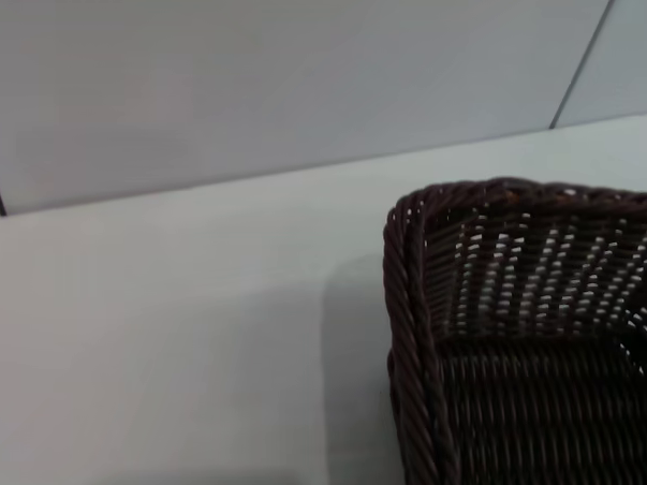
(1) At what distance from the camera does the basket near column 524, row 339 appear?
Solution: 17 in
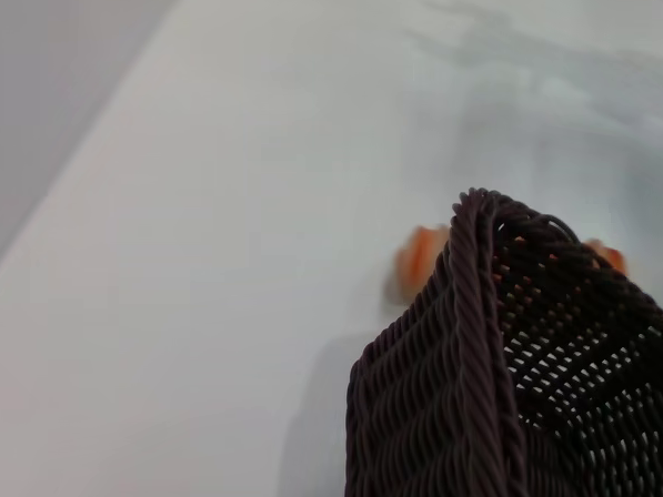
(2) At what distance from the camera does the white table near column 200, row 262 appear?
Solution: 16 in
